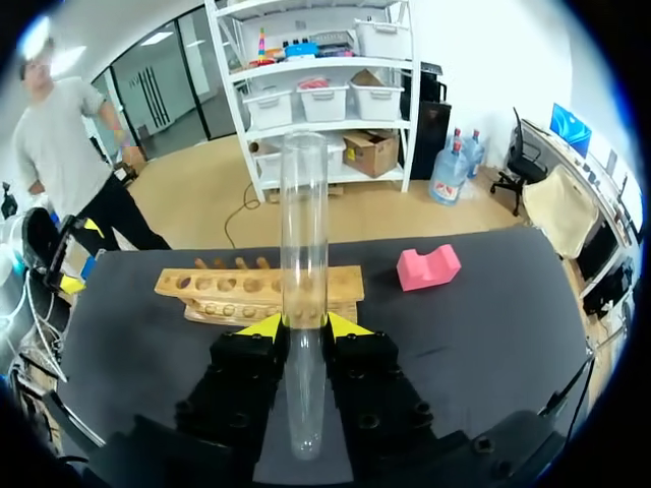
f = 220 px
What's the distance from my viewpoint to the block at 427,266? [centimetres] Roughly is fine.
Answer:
about 26 centimetres
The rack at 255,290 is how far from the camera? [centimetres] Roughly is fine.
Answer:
about 20 centimetres
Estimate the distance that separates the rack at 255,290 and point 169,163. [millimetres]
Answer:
about 3537 millimetres
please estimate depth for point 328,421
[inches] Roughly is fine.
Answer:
about 7 inches
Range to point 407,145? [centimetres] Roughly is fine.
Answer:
about 130 centimetres
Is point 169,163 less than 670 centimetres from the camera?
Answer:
yes
